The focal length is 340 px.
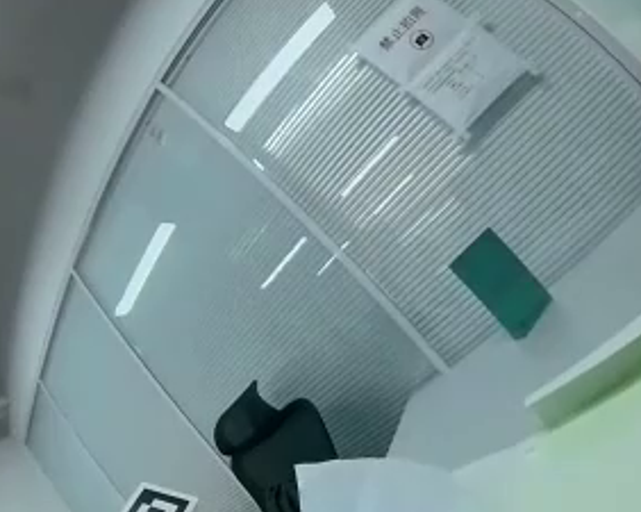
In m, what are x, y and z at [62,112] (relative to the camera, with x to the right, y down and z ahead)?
(-1.497, -0.962, 1.826)

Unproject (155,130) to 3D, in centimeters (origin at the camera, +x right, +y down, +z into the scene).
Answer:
(-73.7, -60.9, 154.4)

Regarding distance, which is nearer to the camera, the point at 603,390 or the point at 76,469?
the point at 603,390

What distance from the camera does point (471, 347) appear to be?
3.519 feet

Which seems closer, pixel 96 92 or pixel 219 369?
pixel 219 369

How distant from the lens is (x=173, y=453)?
158.1 centimetres

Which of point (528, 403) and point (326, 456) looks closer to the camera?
point (528, 403)

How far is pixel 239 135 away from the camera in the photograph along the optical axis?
1.382 metres

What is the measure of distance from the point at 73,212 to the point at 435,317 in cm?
197.6

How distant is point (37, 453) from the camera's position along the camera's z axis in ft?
7.587

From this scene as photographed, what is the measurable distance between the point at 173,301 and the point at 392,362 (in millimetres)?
1025

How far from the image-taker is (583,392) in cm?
35.7

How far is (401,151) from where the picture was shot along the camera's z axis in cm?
116.8

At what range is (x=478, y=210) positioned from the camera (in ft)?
3.542

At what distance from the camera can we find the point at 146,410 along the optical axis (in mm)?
1638

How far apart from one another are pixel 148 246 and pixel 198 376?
2.193 ft

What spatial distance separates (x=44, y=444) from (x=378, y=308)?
10.421 ft

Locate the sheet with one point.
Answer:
(396, 499)
